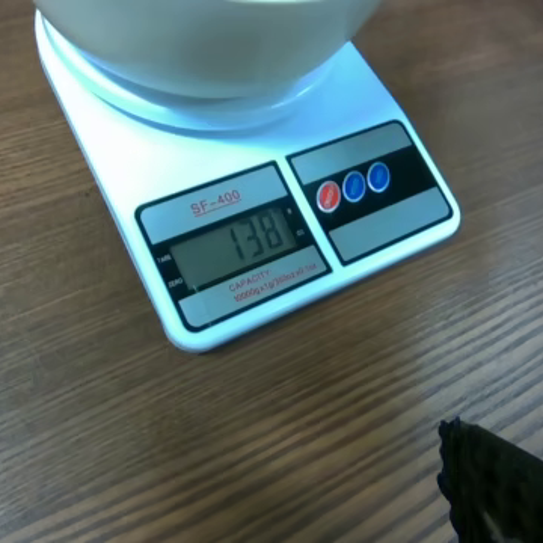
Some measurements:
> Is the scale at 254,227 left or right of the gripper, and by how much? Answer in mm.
Something like 12 millimetres to the right.
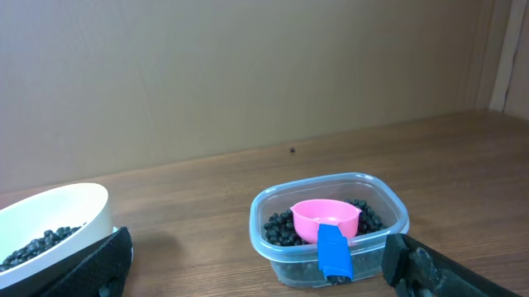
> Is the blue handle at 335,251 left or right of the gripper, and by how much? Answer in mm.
Something like 57 millimetres to the right.
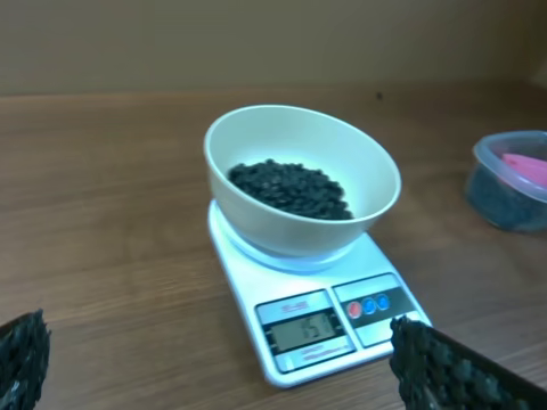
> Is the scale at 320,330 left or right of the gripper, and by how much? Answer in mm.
Something like 71 millimetres to the right.
